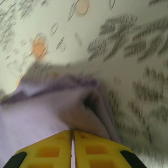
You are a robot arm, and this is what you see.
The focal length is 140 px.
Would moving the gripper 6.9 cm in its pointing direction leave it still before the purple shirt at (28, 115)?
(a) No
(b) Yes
(a) No
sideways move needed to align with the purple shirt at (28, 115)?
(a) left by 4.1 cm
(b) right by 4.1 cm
(a) left by 4.1 cm
